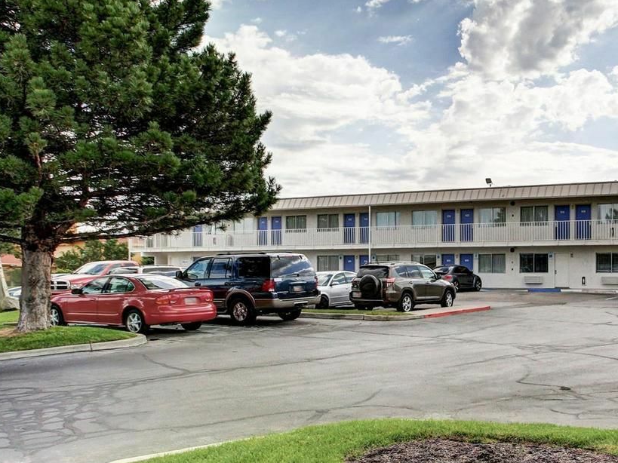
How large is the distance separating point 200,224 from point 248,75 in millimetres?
4434

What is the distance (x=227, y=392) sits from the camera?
9.74 m

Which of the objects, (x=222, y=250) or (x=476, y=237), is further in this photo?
(x=222, y=250)

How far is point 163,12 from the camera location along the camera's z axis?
18161mm

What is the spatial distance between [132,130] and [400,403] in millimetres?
11234

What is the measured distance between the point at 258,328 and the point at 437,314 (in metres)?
6.21

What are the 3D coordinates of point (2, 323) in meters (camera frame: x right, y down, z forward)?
(-8.10, 2.71, 20.32)

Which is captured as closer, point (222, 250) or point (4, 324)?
point (4, 324)

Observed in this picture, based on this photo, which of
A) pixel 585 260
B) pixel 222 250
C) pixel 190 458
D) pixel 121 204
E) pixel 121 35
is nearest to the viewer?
pixel 190 458

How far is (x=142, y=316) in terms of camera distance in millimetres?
18254

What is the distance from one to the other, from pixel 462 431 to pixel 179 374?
6.93 metres

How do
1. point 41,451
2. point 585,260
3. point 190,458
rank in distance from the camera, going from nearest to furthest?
1. point 190,458
2. point 41,451
3. point 585,260

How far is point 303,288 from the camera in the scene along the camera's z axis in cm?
2078

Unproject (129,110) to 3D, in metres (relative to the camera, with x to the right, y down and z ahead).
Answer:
(-3.64, -2.59, 15.55)

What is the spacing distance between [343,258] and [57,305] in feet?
93.2

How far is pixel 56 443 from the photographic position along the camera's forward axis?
302 inches

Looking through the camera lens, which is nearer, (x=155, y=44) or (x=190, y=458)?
(x=190, y=458)

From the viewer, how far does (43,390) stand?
36.3 feet

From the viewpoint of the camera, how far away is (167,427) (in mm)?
7865

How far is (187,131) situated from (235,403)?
10586 millimetres

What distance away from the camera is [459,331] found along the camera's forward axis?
1662 cm

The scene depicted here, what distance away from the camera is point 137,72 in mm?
15157

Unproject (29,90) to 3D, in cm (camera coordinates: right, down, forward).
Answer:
(-513, -268, 1442)
